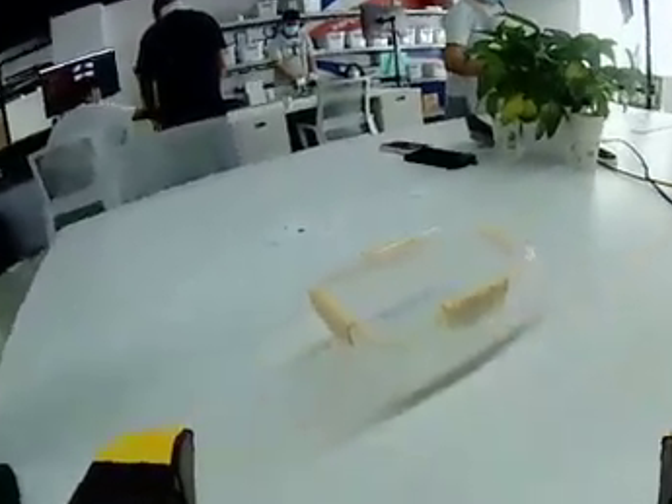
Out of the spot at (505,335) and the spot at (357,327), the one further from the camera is the spot at (505,335).
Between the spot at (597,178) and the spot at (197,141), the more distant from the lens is the spot at (197,141).
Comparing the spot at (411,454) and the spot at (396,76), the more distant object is the spot at (396,76).
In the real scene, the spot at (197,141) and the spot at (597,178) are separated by 107.4cm, point to point.
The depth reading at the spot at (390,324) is 38.4cm.
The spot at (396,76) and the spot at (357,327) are 452.4cm apart.
